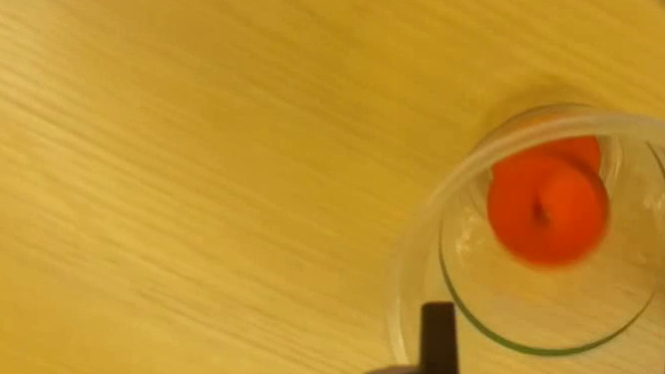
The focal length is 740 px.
depth reading for the blurred orange disc ... 23.4 cm
the surface at (597, 254) to the surface at (400, 133) straight line ... 8.9 cm
